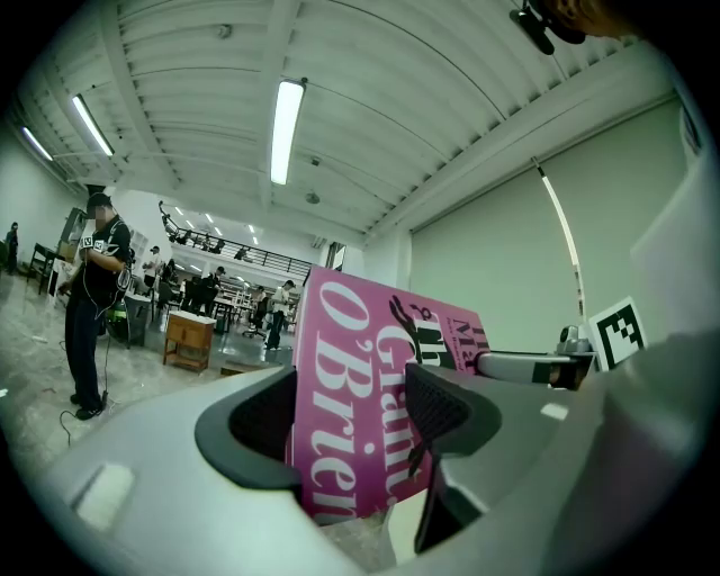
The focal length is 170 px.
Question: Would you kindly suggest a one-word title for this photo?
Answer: Grasp

Question: Now find how far the spot at pixel (329, 179) is from the pink book at pixel (344, 336). Reply in plain English.
Answer: ~2.44m

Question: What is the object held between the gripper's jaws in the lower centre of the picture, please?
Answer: A pink book

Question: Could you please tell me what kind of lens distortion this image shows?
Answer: Fisheye distortion

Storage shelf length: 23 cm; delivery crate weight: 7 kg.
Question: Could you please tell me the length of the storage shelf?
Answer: The storage shelf is 23 cm long.

